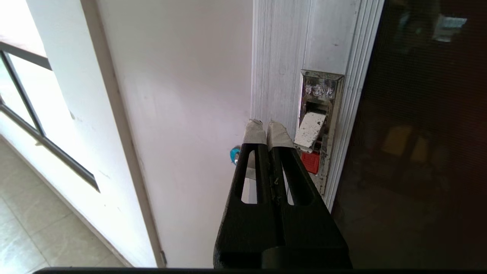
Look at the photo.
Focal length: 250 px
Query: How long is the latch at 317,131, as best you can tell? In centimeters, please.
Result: 2.8 cm
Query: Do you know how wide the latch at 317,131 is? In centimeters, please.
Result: 1.4 cm
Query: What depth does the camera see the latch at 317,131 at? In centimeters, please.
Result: 17.3 cm
